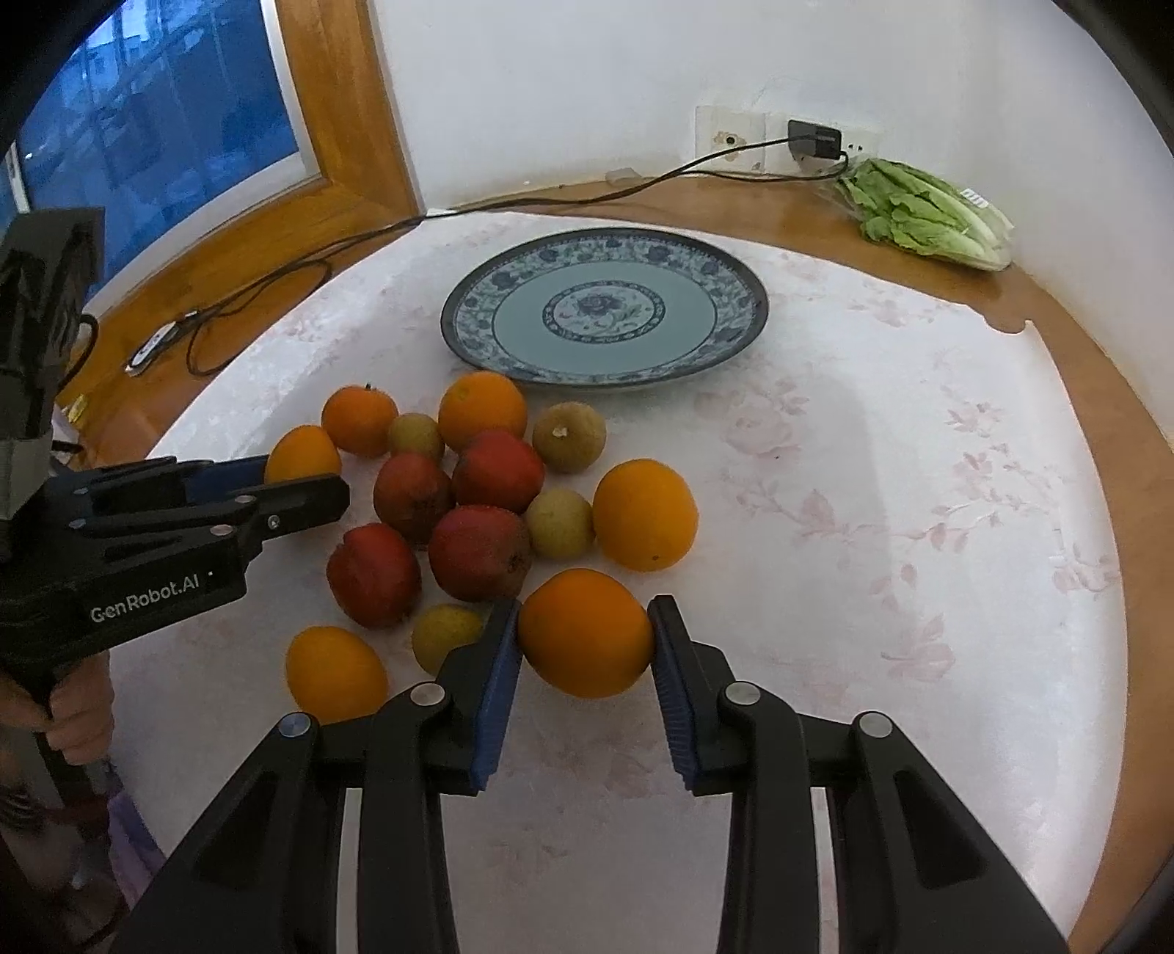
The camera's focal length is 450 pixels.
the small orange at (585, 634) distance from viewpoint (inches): 3.8
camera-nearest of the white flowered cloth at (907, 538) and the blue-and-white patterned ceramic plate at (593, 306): white flowered cloth
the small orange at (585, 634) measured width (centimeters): 3.0
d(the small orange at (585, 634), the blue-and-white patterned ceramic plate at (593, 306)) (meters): 0.196
